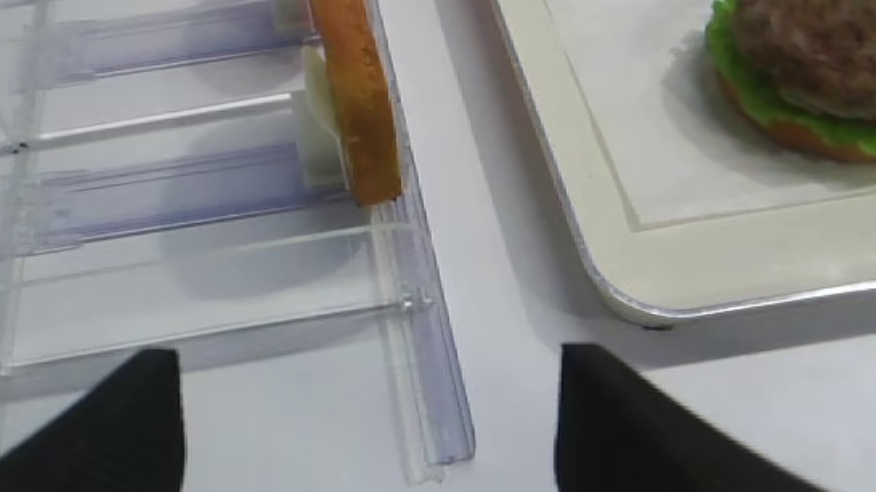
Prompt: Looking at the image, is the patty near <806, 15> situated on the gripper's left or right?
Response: right

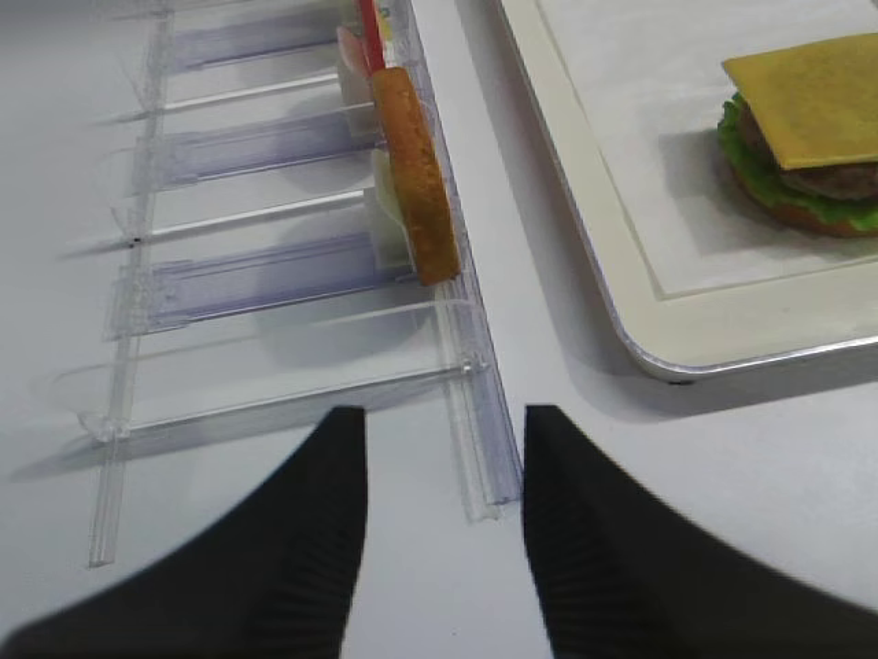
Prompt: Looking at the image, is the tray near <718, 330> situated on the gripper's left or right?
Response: right

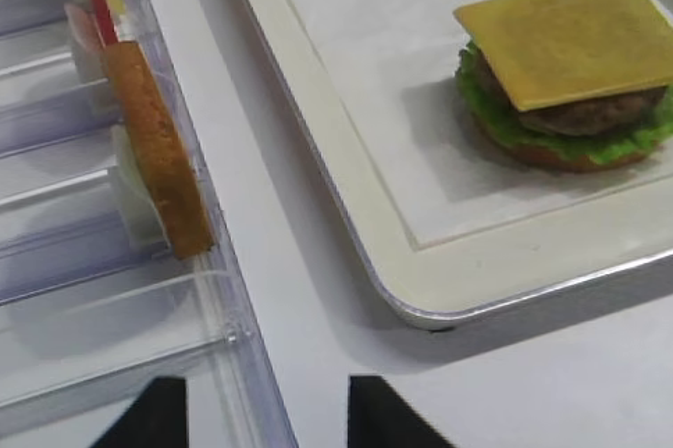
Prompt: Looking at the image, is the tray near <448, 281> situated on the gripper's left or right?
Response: right

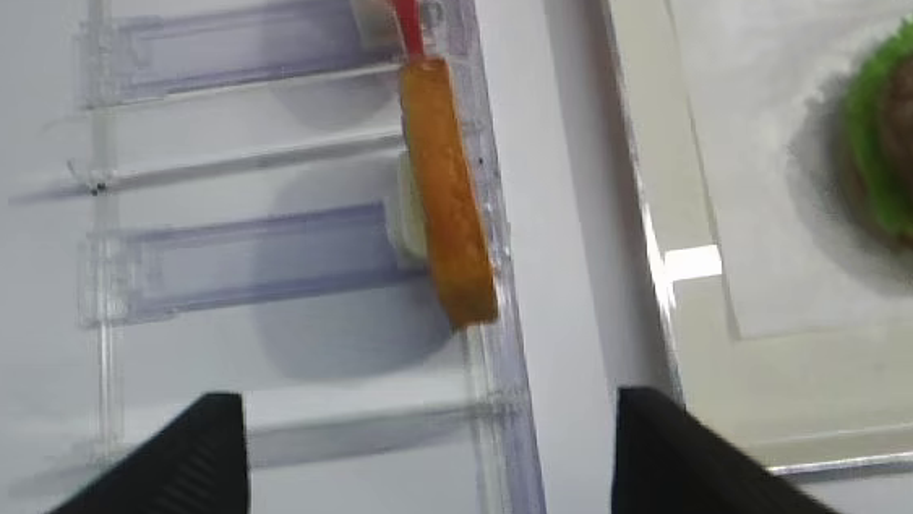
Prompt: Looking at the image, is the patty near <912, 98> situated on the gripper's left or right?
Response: right

